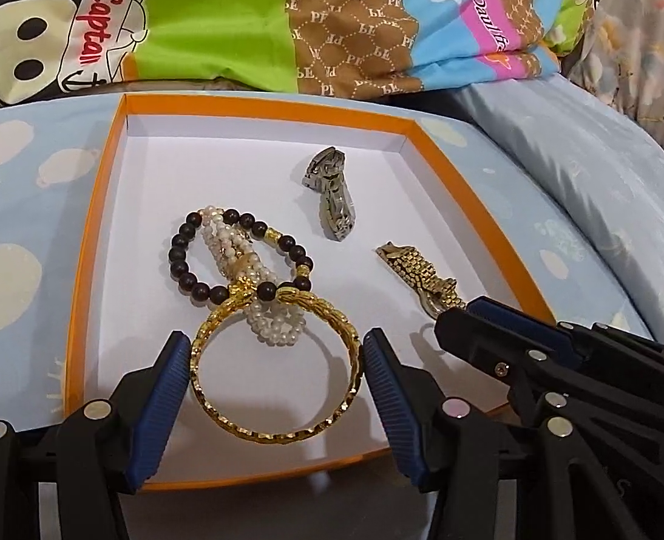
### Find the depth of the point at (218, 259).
15.7cm

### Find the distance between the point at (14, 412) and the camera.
9.1cm

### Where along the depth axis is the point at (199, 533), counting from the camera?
9.5cm

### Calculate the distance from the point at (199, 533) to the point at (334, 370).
8.3cm

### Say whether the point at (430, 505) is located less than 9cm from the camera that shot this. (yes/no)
no

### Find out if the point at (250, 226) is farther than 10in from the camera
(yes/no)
no

